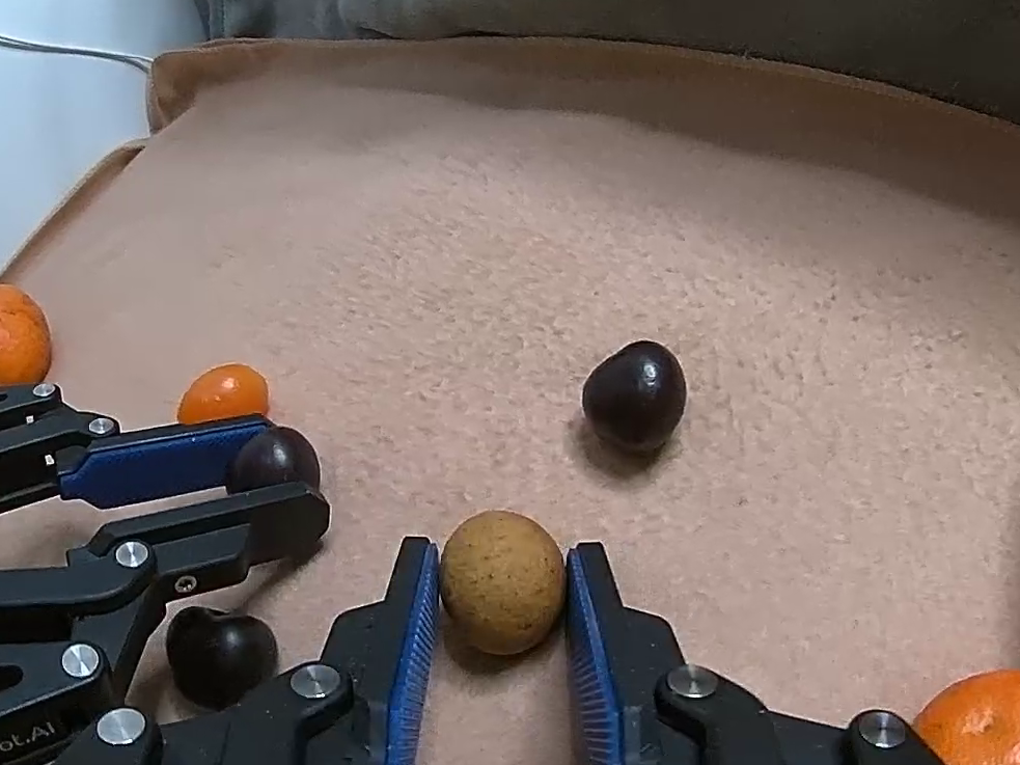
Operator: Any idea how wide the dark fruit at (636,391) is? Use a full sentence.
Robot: Side to side, the width of the dark fruit at (636,391) is about 23 mm.
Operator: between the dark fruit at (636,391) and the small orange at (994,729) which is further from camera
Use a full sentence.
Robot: Between the dark fruit at (636,391) and the small orange at (994,729), the one lying at greater depth is the dark fruit.
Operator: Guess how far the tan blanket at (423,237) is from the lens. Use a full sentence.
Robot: The tan blanket appears at a camera distance of 203 mm.
